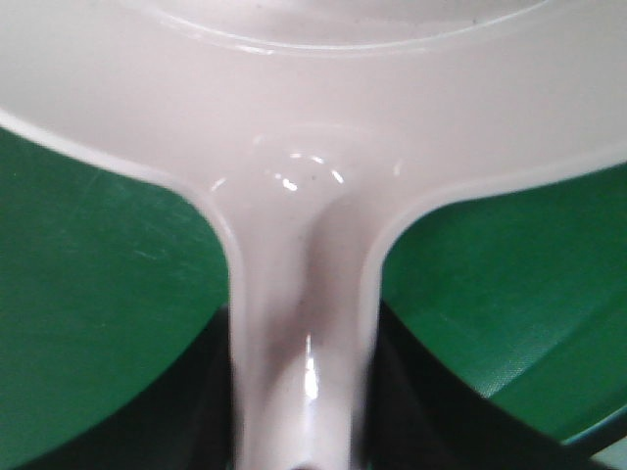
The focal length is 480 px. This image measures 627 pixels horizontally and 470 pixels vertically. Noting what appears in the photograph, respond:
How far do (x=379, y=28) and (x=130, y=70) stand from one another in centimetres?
6.4

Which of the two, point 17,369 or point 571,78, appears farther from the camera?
point 17,369

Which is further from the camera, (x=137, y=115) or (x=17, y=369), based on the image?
(x=17, y=369)

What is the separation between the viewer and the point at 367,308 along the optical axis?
100mm

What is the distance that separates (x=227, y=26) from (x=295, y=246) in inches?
2.49

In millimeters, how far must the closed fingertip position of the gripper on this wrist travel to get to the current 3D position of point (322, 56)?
70

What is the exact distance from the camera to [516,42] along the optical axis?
0.110 m

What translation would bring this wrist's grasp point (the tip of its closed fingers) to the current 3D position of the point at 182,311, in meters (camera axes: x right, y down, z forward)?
(-0.049, 0.010, 0.079)

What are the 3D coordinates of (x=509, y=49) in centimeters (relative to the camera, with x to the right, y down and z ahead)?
(4.7, -3.7, 10.9)

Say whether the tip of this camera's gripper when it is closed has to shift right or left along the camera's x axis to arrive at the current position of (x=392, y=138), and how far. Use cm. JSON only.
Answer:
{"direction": "right", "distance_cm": 2.1}

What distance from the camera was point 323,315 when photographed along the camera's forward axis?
0.361 ft

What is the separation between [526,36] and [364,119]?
0.040 m

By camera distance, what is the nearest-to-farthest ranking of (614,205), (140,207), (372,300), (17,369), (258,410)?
1. (258,410)
2. (372,300)
3. (614,205)
4. (140,207)
5. (17,369)

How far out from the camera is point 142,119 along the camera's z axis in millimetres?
109

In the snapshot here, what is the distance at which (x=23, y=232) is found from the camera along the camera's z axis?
7.45 inches

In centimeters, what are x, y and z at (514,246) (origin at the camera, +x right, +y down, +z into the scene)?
(7.3, 1.1, 16.6)

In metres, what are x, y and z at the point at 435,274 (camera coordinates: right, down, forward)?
(0.049, 0.022, 0.176)

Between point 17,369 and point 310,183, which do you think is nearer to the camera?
point 310,183

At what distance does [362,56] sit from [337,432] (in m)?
0.088

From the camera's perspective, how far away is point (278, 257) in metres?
0.104

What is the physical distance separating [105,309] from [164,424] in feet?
0.496

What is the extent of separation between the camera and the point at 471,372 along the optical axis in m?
0.195

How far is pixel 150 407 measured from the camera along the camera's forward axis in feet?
0.238

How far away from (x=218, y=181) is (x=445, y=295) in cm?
10.8

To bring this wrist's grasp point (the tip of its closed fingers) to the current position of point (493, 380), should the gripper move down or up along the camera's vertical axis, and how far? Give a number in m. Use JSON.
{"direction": "down", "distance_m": 0.037}

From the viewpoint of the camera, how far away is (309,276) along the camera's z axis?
0.339 feet

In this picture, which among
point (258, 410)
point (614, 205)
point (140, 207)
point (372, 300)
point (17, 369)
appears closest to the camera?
point (258, 410)
